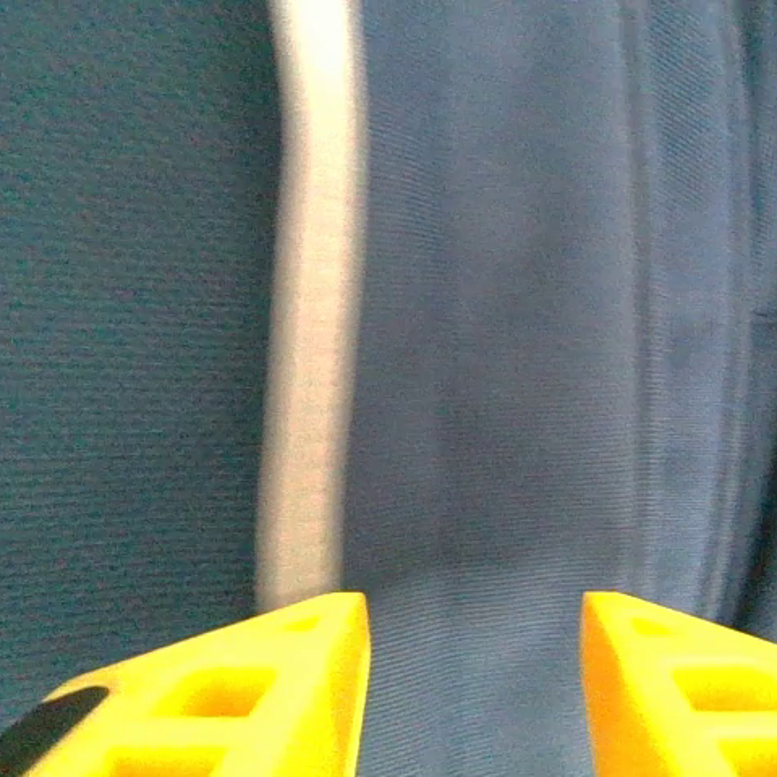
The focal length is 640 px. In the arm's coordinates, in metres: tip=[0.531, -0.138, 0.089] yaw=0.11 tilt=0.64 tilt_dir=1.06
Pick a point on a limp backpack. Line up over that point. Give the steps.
Limp backpack: at (554, 324)
Spot straight below the gripper: (450, 612)
Offset right in the picture ≈ 0.017 m
Offset up in the picture ≈ 0.045 m
Picture right, in the arm's axes = (cos(yaw), sin(yaw)) = (cos(0.11), sin(0.11)) = (0.994, 0.110)
Picture up, in the arm's axes = (-sin(yaw), cos(yaw)) = (-0.110, 0.994)
Move = offset right × picture right + offset up × picture up = 0.017 × (0.994, 0.110) + 0.045 × (-0.110, 0.994) = (0.012, 0.047) m
Target = tip + move = (0.531, -0.138) + (0.012, 0.047) = (0.543, -0.091) m
Distance to move = √(0.012² + 0.047²) = 0.049 m
Lined up before moving (within 0.02 m)? 0.049 ≥ 0.02, so no
